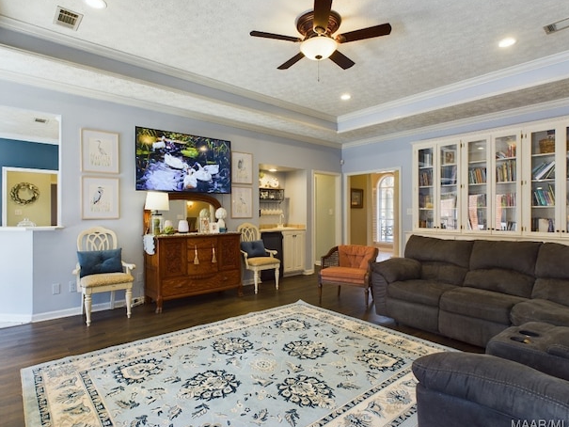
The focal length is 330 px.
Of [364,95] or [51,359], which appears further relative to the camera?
[364,95]

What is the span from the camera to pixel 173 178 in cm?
477

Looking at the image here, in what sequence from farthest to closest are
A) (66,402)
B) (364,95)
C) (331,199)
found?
1. (331,199)
2. (364,95)
3. (66,402)

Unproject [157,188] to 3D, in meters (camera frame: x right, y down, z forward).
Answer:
(-1.82, -0.36, 4.63)

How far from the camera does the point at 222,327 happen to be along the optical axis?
354 centimetres

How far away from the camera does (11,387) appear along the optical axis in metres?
2.34

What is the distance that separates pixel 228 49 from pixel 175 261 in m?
2.68

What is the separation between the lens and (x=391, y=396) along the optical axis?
2.25 metres

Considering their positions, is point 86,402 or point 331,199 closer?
point 86,402

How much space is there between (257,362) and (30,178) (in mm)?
6650

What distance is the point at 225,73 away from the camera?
4.08 meters

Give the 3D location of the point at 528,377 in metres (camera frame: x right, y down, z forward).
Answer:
(0.86, 0.58, 1.17)

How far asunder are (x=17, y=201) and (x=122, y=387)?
6.07 m

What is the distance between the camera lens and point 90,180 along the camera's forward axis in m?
4.11

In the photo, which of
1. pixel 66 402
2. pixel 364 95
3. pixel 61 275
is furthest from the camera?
pixel 364 95

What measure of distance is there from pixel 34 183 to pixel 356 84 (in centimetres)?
672

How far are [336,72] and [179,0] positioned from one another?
2.08 metres

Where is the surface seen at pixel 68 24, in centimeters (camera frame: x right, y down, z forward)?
(-200, -174, 297)

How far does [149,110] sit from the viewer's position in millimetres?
4562

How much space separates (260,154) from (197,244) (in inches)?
85.6

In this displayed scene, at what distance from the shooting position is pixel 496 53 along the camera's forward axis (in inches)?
143

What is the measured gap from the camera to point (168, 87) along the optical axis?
3.95 metres
